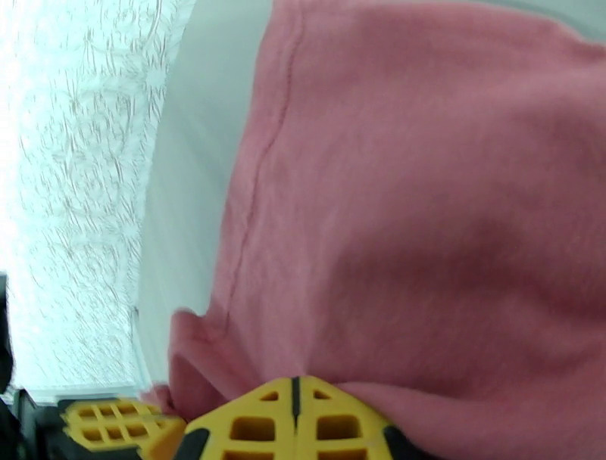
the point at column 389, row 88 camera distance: 76 mm
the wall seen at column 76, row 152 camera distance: 317 mm
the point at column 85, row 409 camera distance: 111 mm
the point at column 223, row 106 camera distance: 153 mm
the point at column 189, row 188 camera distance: 196 mm
